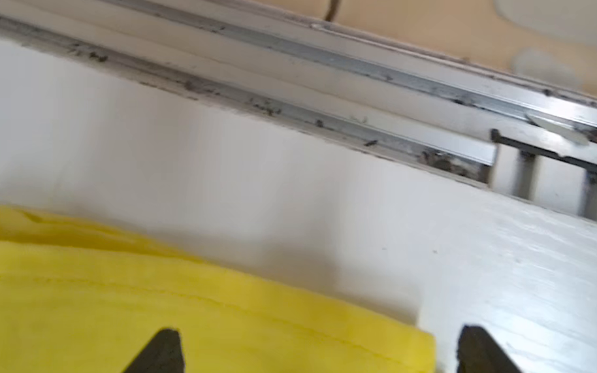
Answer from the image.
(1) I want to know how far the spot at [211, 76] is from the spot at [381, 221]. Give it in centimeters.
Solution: 10.9 cm.
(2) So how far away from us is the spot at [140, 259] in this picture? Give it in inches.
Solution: 7.3 in.
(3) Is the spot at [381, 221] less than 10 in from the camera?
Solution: Yes.
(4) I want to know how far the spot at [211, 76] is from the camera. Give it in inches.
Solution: 8.8 in.
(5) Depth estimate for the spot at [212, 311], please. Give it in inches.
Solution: 7.3 in.
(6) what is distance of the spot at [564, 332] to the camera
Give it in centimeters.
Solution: 17.6 cm.
